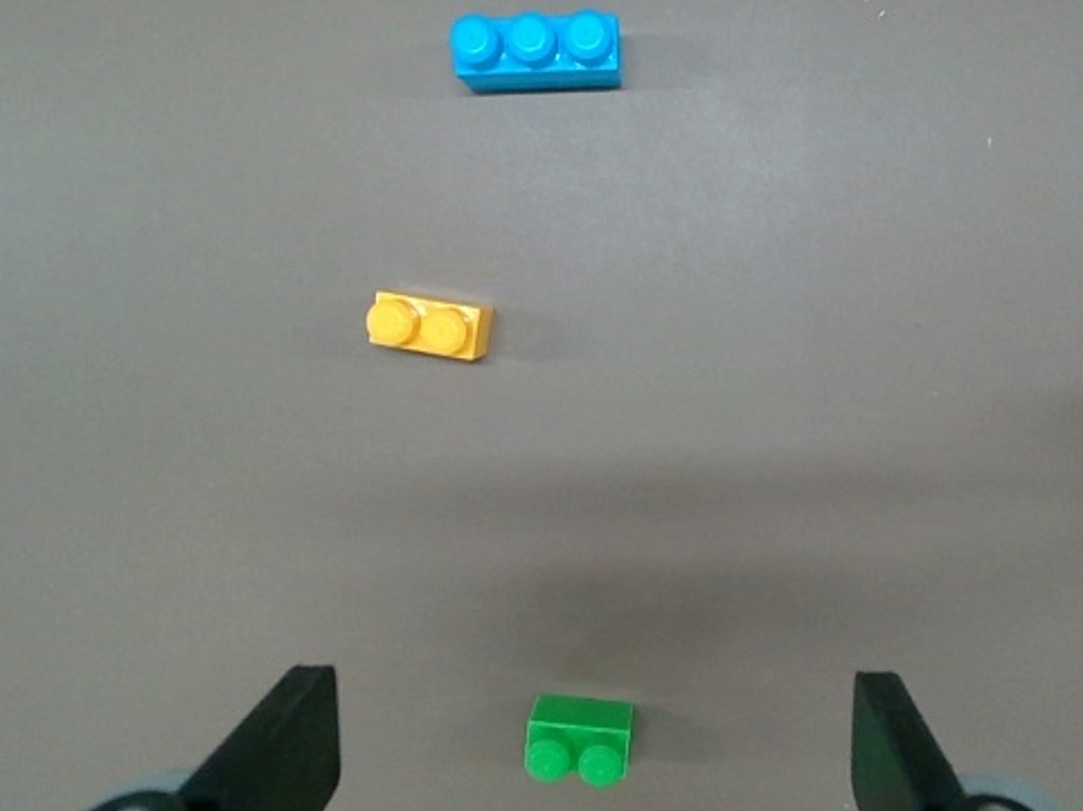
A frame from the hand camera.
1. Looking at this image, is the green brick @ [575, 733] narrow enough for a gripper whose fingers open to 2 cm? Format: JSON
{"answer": false}
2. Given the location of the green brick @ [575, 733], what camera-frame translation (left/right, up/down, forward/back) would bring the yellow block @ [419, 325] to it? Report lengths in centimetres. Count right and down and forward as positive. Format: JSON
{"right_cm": 8.8, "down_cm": 24.7, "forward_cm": 2.3}
